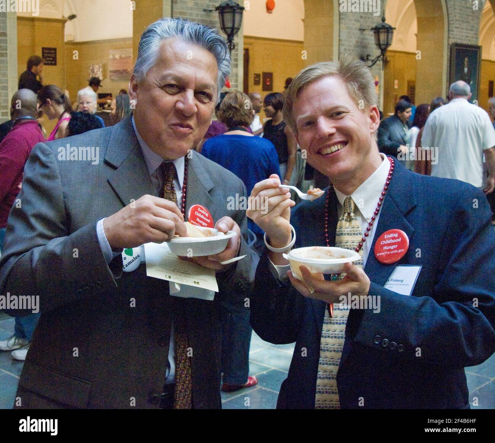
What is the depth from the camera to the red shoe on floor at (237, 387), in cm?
416.8
